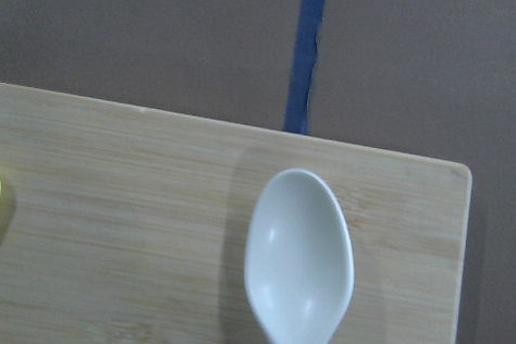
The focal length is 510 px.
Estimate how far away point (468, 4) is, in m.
0.210
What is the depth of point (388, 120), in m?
0.199
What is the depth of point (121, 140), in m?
0.180
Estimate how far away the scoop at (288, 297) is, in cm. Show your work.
Physical span ~ 3.2 cm
Endpoints: (247, 297), (351, 297)
Span in pixels = 351 - 247 = 104 px
Distance from the camera = focal length * physical span / span in pixels = 510 * 3.2 / 104 = 15.7 cm
